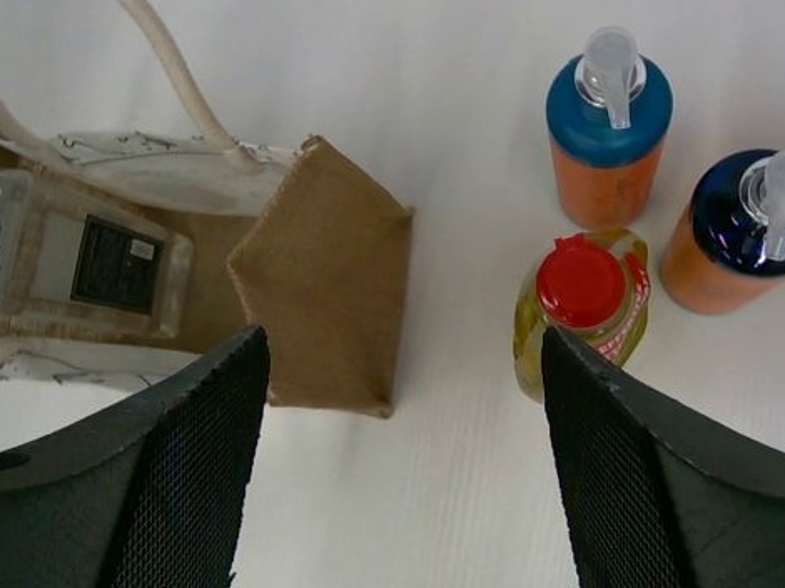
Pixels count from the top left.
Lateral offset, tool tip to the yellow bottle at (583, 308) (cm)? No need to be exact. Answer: right 6
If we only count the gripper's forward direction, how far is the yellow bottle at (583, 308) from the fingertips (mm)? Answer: 38
